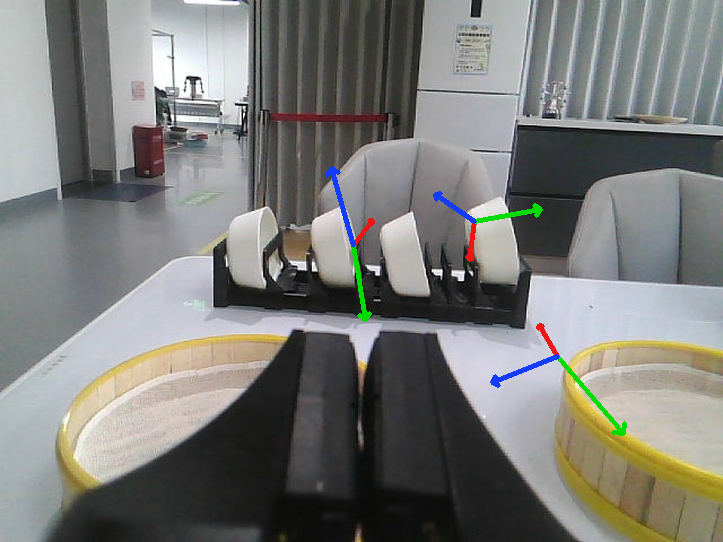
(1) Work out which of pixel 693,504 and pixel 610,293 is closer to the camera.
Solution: pixel 693,504
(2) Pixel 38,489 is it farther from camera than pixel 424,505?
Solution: yes
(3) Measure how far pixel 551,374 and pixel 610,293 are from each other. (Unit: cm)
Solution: 32.9 cm
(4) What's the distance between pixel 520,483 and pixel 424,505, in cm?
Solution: 1.3 cm
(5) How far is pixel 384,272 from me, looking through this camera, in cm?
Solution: 73.6 cm
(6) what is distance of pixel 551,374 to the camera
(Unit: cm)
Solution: 59.3 cm
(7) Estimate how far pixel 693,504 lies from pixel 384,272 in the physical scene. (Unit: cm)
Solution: 45.0 cm
